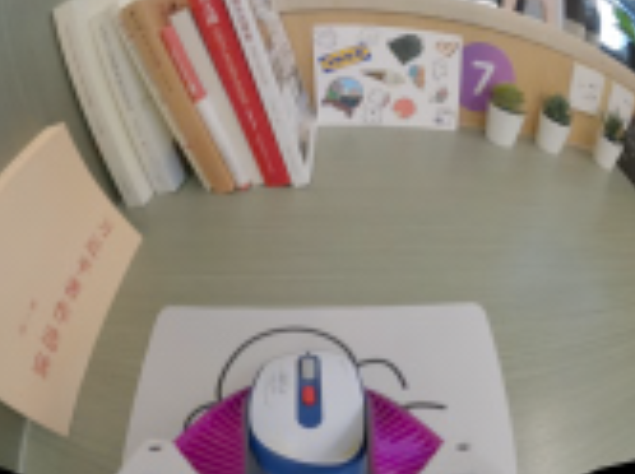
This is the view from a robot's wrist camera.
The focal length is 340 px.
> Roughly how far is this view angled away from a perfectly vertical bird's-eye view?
46°
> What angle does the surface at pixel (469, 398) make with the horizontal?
0°
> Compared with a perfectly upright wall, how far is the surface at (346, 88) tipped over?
10°
